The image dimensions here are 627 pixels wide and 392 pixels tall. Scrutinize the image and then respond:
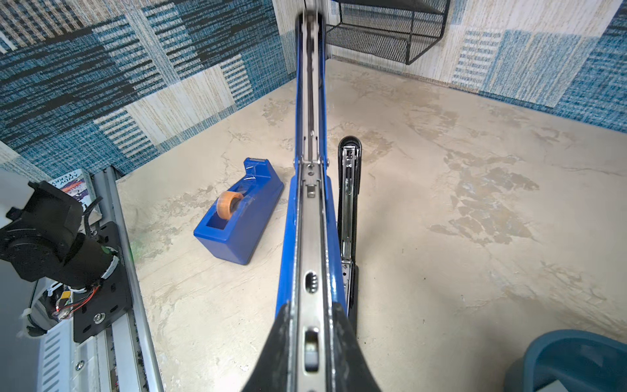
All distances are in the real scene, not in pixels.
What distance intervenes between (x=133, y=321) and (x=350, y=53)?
2.603 ft

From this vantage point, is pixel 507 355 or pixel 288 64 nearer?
pixel 507 355

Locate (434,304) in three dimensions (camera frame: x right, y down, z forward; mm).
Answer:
(142, 119, 252)

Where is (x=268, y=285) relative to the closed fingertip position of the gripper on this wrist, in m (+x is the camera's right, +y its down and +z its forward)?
(-0.056, 0.067, 0.205)

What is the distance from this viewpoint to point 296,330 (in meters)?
0.073

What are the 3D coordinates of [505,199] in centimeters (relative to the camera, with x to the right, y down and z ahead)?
(28.0, 0.9, 31.7)

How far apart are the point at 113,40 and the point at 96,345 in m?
0.539

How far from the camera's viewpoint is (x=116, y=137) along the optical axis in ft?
1.793

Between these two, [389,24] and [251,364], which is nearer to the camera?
[251,364]

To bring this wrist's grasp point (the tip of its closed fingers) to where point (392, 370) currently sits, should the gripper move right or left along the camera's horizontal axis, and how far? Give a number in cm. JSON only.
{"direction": "right", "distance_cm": 8.4}

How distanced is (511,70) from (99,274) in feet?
2.672

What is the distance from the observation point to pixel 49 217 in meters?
0.260

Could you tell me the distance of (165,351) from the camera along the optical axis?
0.272 m

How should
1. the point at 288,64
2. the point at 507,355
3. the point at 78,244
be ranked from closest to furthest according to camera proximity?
the point at 507,355
the point at 78,244
the point at 288,64

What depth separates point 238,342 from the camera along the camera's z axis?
0.866 feet

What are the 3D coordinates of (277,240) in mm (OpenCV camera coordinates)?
(-51, 69, 341)

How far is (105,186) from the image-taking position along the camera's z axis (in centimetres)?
51.6

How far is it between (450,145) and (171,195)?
0.548 metres

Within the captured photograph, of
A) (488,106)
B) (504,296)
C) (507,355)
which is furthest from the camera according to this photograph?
(488,106)

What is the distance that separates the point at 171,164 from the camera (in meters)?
0.521

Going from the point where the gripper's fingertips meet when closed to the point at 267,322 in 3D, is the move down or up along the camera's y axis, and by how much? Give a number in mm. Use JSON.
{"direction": "down", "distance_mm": 99}

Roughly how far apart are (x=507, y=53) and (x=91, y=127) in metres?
0.910

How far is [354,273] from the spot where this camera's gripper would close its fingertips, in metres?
0.190

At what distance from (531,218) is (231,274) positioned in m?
0.418

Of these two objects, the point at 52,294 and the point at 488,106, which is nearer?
the point at 52,294

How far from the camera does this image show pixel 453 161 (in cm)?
37.6

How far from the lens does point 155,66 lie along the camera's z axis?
0.530 m
